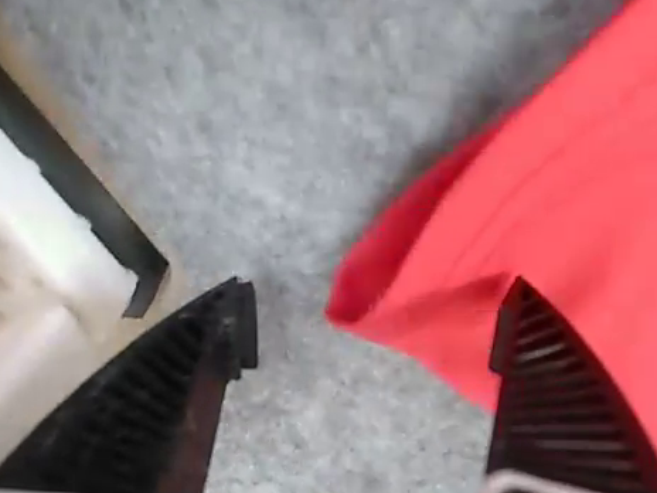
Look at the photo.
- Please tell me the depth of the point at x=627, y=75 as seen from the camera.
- around 3.9 inches
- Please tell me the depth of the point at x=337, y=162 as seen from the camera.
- around 4.6 inches
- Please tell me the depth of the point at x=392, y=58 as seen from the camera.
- around 4.2 inches
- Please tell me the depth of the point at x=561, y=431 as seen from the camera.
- around 3.5 inches
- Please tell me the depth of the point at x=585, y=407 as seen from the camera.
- around 3.7 inches
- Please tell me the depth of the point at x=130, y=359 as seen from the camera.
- around 4.0 inches
